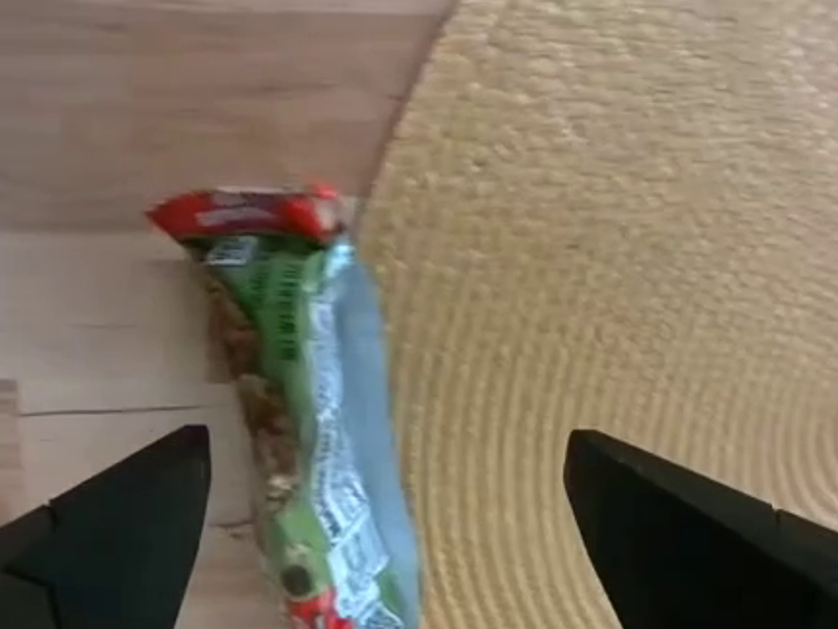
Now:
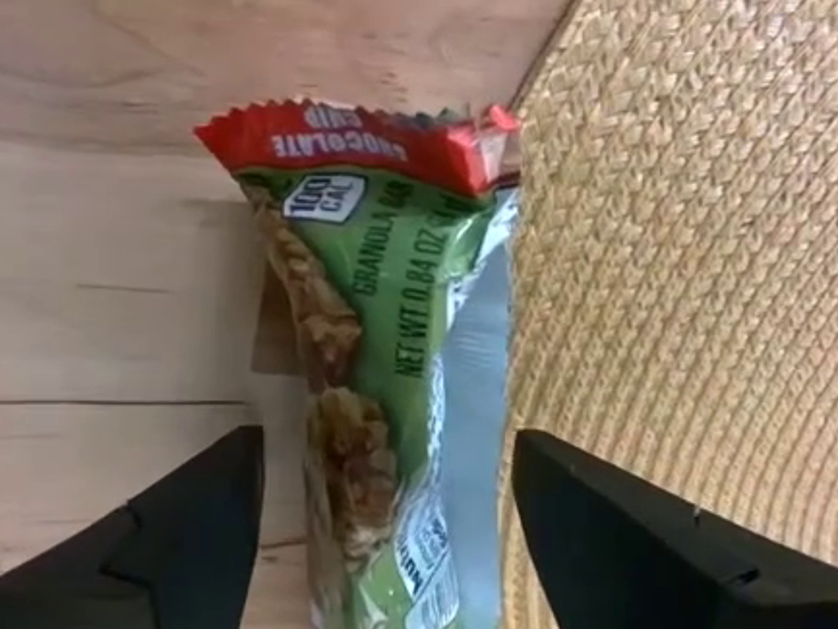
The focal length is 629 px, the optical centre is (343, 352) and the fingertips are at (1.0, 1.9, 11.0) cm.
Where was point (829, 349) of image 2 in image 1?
[668, 338]
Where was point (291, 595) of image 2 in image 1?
[249, 567]
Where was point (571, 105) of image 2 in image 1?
[412, 174]
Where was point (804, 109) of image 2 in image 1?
[592, 161]
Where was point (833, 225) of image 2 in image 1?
[641, 242]
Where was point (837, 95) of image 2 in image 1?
[615, 149]
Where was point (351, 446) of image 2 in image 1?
[259, 415]
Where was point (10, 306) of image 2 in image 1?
[31, 344]
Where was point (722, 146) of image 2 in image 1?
[535, 191]
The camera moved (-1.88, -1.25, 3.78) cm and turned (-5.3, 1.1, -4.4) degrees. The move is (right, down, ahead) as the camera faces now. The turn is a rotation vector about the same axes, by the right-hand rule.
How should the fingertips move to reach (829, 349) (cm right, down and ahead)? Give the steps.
Same point in image 1: (668, 338)
Lens distortion: small
Corrected for the turn = (668, 338) rotated by (5.3, -1.1, 4.4) degrees = (657, 304)
Shift in x = 657 − 829 = -172 px
Pixels from centre = 657 − 343 = 314 px
Depth = (focal length × move right − pixels from centre × move ahead) / shift = (629 × (-1.88) − 314 × 3.78) / (-172) = (-1182.52 − 1186.92) / (-172) = -2369.44 / (-172) = 13.8 cm
Right of the camera = (x − centre x) × depth / focal length = (829 − 343) × 13.8 / 629 = 10.7 cm
Down from the camera = (y − centre y) × depth / focal length = (349 − 352) × 13.8 / 629 = -0.1 cm
Offset = (right, down, depth) − fingertips = (10.7, -0.1, 13.8) − (1.0, 1.9, 11.0) = (9.7, -2.0, 2.8) cm
If I closed now, would that point be between the fingertips? no
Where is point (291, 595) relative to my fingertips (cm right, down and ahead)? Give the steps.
Same point in image 1: (249, 567)
Lens distortion: small
Corrected for the turn = (249, 567) rotated by (5.3, -1.1, 4.4) degrees = (226, 496)
Shift in y = 496 − 595 = -99 px
Pixels from centre = 496 − 352 = 144 px
Depth = (focal length × move down − pixels from centre × move ahead) / shift = (629 × (-1.25) − 144 × 3.78) / (-99) = (-786.25 − 544.32) / (-99) = -1330.57 / (-99) = 13.4 cm
Right of the camera = (x − centre x) × depth / focal length = (291 − 343) × 13.4 / 629 = -1.1 cm
Down from the camera = (y − centre y) × depth / focal length = (595 − 352) × 13.4 / 629 = 5.2 cm
Offset = (right, down, depth) − fingertips = (-1.1, 5.2, 13.4) − (1.0, 1.9, 11.0) = (-2.1, 3.3, 2.4) cm
If I closed now, would that point be between the fingertips? no
